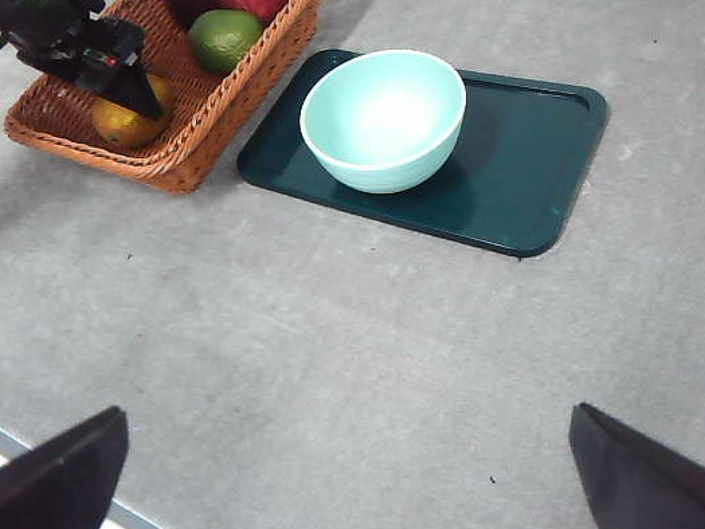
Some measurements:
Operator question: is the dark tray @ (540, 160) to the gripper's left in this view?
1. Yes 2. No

2

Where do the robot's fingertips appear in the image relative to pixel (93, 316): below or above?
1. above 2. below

2

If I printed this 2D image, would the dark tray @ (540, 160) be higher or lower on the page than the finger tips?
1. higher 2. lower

1

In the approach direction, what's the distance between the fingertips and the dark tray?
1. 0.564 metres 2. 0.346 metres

2

